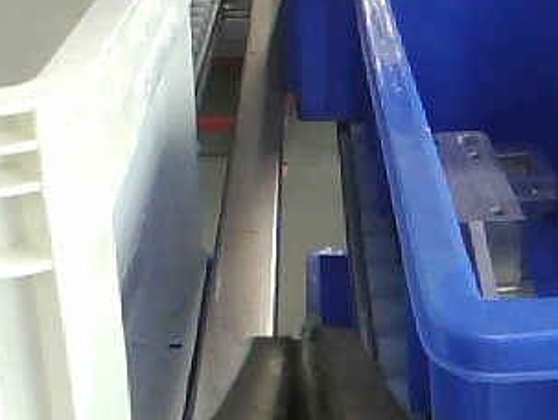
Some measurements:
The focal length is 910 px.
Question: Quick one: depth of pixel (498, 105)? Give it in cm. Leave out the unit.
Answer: 71.9

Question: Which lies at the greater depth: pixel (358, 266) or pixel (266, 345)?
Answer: pixel (358, 266)

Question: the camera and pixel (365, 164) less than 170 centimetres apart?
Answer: Yes.

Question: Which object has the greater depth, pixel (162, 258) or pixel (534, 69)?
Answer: pixel (534, 69)

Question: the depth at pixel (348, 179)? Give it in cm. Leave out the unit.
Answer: 68.7

